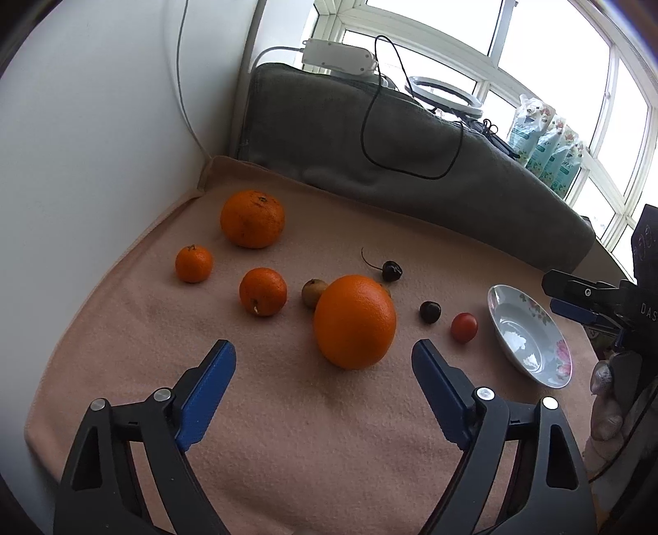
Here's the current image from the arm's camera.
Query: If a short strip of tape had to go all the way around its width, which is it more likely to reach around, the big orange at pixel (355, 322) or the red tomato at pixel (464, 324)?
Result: the red tomato
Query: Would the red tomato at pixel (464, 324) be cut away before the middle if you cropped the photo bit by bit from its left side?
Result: no
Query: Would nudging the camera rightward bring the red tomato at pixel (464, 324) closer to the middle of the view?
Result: yes
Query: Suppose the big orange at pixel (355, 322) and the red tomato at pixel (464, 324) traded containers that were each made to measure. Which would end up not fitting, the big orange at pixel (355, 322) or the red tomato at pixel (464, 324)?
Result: the big orange
